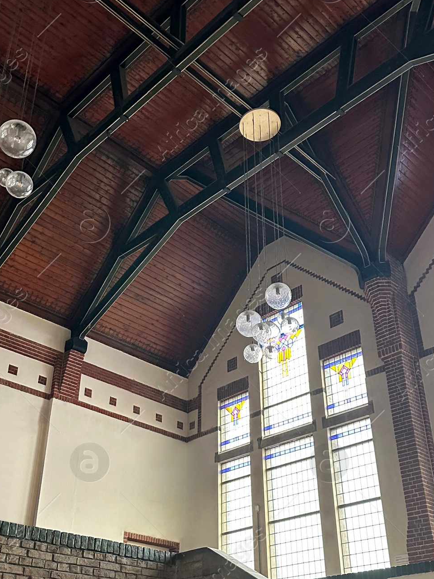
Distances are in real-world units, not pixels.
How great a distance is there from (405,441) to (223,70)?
6.31 meters

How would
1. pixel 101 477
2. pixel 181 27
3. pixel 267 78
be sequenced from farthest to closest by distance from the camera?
pixel 101 477, pixel 267 78, pixel 181 27

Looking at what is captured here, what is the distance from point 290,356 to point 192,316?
105 inches

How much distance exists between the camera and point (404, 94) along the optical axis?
374 inches

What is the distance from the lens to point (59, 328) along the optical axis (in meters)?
12.7

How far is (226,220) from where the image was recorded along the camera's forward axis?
13373mm

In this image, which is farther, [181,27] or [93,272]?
[93,272]

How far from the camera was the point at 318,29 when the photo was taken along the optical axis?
9351mm

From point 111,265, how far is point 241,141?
3325 millimetres

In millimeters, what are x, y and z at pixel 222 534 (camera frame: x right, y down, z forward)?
(115, 4815, 12185)

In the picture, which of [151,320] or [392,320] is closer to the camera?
[392,320]

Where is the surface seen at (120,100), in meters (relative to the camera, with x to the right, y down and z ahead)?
(-1.33, -2.59, 9.05)

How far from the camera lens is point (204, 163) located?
11.7 metres

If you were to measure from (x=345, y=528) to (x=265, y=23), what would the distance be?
25.7 feet

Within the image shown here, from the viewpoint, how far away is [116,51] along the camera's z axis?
936cm

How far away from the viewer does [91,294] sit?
12.6 m

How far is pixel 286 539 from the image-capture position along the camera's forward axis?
36.3 feet

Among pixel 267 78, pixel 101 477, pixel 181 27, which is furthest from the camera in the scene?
pixel 101 477

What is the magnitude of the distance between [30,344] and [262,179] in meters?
5.37

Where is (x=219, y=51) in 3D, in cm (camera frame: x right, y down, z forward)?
(4, -342, 956)

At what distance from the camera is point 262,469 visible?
39.4 ft

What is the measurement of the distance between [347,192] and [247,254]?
11.1 ft
